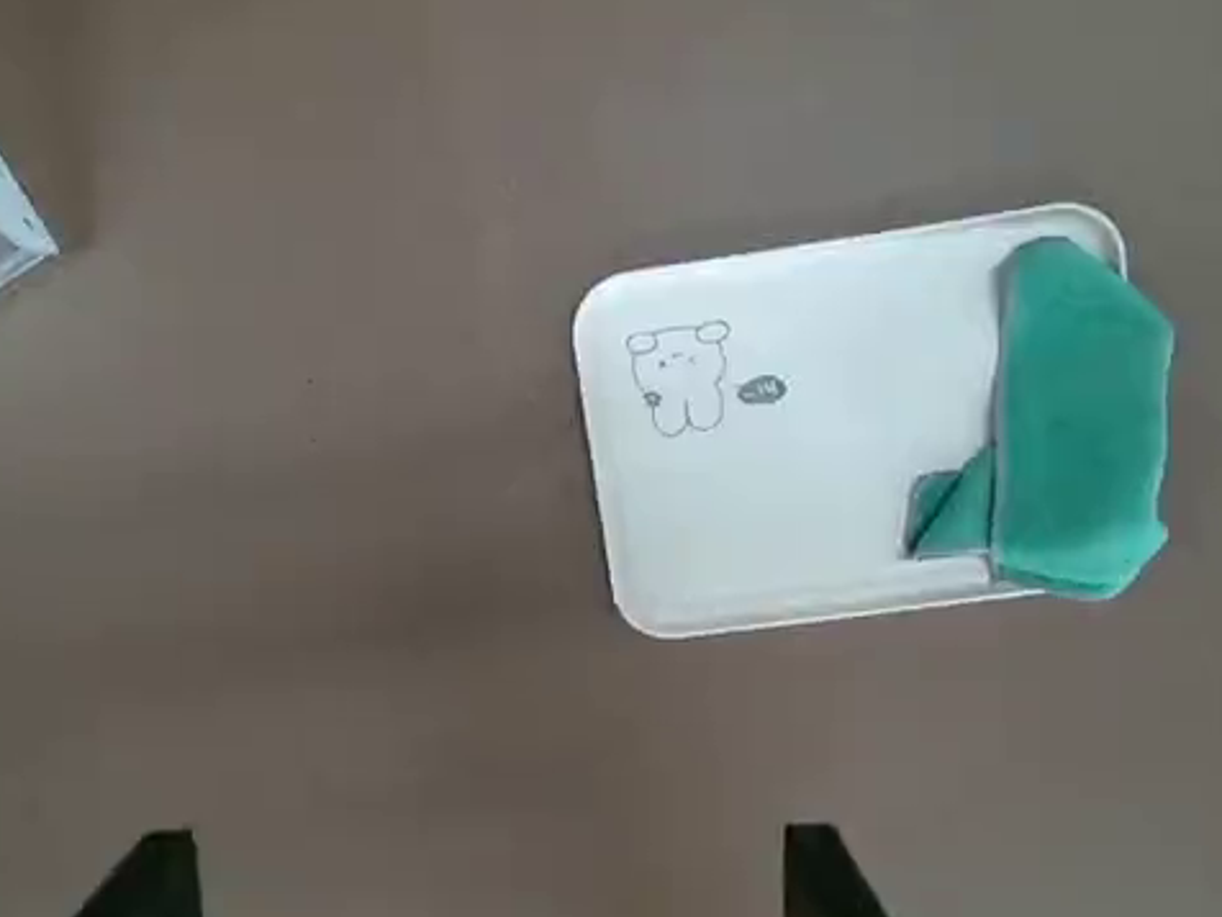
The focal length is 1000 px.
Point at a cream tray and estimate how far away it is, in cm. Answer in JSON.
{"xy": [809, 468], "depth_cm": 59.0}
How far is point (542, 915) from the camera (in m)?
0.665
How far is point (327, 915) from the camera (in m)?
0.679
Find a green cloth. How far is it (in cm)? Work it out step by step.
Position in the image: (1071, 450)
Endpoints: (1019, 587), (1111, 268)
Span in pixels = √((1111 − 1019)² + (587 − 268)²) = 332 px
Actual span ≈ 18.4 cm
Distance from the camera = focal length × actual span ÷ span in pixels = 1000 × 18.4 ÷ 332 = 55.4 cm
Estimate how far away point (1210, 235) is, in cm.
54.7
